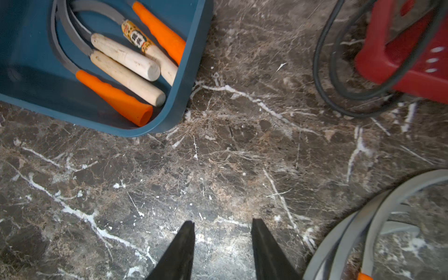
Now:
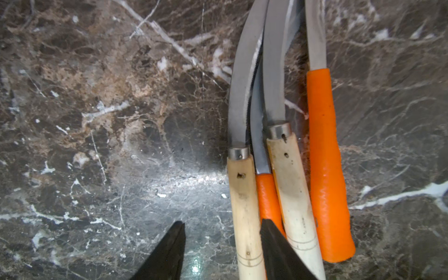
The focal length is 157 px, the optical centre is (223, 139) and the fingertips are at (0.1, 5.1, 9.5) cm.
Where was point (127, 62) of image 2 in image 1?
[258, 206]
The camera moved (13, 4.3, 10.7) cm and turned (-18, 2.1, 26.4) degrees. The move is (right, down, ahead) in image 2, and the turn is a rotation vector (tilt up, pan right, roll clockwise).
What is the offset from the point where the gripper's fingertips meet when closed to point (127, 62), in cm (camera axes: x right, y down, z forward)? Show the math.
Match in image 1: (258, 206)
Lens distortion: small
Without the rotation = (258, 206) rotated by (18, -2.1, -26.4) degrees = (264, 135)
Disparity in x = 264 - 127 = 137 px
Pixels from centre = 264 - 223 = 41 px
Depth = (focal length · move right - pixels from centre · move ahead) / disparity = (157 · 13 - 41 · 10.7) / 137 = (2041 - 438.7) / 137 = 1602.3 / 137 = 11.7 cm
Right of the camera ≈ -7.2 cm
Down from the camera ≈ -5.3 cm
Offset = (right, down, depth) - fingertips = (-7.2, -5.3, 11.7) - (0.1, 5.1, 9.5) = (-7.3, -10.4, 2.2) cm
Is that point where the fingertips would close? no
